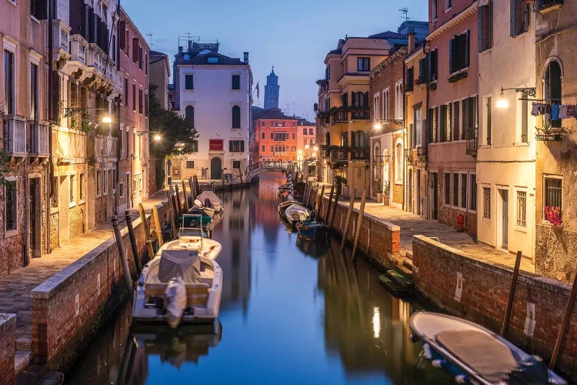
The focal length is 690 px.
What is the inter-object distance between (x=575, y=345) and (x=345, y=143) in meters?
28.7

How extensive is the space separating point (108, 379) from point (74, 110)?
868 centimetres

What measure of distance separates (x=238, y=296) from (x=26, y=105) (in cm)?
636

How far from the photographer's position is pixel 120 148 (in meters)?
24.4

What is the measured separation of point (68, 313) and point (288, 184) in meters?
42.7

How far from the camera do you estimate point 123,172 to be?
2570 cm

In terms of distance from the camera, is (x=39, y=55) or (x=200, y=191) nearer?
(x=39, y=55)

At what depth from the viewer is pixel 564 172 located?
10992 millimetres

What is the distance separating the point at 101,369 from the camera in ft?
33.4

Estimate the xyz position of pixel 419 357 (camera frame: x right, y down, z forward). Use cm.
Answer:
(205, 257, 1071)

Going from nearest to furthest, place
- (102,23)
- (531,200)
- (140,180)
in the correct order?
(531,200) < (102,23) < (140,180)

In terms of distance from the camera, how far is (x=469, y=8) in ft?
58.5

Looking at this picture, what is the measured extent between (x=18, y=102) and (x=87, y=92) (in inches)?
247

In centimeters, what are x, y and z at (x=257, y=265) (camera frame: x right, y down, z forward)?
(-95, 222, 2098)

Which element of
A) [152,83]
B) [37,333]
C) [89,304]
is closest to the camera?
[37,333]

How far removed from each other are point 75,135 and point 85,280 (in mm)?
7659

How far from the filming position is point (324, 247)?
78.8 feet

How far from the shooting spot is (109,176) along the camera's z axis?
74.7 ft

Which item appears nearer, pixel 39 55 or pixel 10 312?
pixel 10 312

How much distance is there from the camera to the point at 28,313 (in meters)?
9.65

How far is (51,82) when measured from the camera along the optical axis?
49.3ft

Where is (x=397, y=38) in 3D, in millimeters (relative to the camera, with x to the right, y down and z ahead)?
(6542, -9270, 41281)
